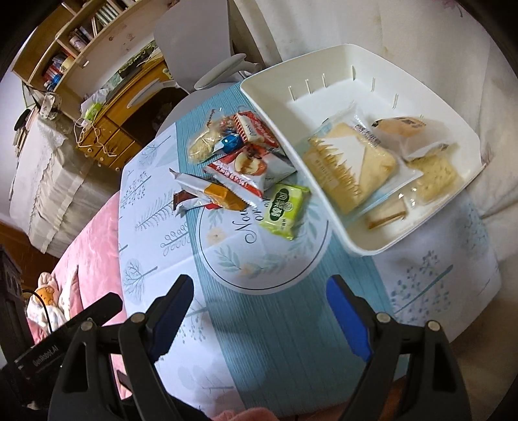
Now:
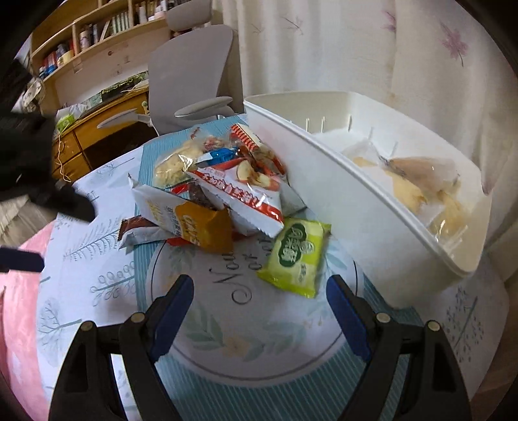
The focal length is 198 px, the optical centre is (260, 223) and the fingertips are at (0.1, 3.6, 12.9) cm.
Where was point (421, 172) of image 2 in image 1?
[397, 139]
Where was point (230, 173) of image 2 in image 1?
[231, 166]
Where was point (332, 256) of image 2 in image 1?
[311, 210]
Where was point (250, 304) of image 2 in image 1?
[255, 243]
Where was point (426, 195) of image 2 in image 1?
[397, 164]
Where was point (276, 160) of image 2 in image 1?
[268, 141]
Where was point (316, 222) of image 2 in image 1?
[297, 187]
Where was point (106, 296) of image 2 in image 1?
[172, 247]
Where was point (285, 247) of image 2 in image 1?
[274, 207]
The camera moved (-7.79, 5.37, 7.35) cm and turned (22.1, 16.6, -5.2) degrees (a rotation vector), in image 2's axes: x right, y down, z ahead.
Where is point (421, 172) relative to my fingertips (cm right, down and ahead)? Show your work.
Same point in image 1: (397, 139)
Lens distortion: too large to triangulate
Estimated depth ≈ 16.4 cm
Right of the camera ≈ 18.4 cm
Down from the camera ≈ -5.9 cm
From the fingertips = (right, down, depth) - fingertips = (18.4, -5.9, 16.4) - (0.1, 3.6, 12.9) = (18.3, -9.5, 3.5) cm
Would closing now pinch that exact spot? no
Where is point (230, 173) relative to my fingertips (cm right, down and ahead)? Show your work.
Same point in image 1: (231, 166)
Lens distortion: small
Without the rotation = (231, 166) rotated by (-22.1, -16.6, 5.2) degrees = (172, 238)
Parallax in y = 238 - 173 = 65 px
Pixels from centre = 238 - 223 = 15 px
Depth = (focal length · move down - pixels from centre · move ahead) / parallax = (198 · 5.37 - 15 · 7.35) / 65 = (1063.26 - 110.25) / 65 = 953.01 / 65 = 14.7 cm
Right of the camera = (x - centre x) · depth / focal length = (230 - 260) · 14.7 / 198 = -2.2 cm
Down from the camera = (y - centre y) · depth / focal length = (173 - 223) · 14.7 / 198 = -3.7 cm
From the fingertips = (right, down, depth) - fingertips = (-2.2, -3.7, 14.7) - (0.1, 3.6, 12.9) = (-2.3, -7.3, 1.8) cm
Would closing now pinch that exact spot? no
